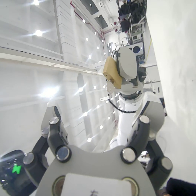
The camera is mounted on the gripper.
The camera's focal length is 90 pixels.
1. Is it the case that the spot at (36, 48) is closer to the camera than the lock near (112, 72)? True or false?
false
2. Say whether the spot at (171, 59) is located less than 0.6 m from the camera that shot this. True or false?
true
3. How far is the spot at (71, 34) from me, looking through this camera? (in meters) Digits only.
3.92
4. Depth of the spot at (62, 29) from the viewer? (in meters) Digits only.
3.48
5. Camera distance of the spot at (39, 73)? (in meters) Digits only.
2.94
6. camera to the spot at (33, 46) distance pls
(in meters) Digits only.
2.69
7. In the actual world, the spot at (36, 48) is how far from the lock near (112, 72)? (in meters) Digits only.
3.83
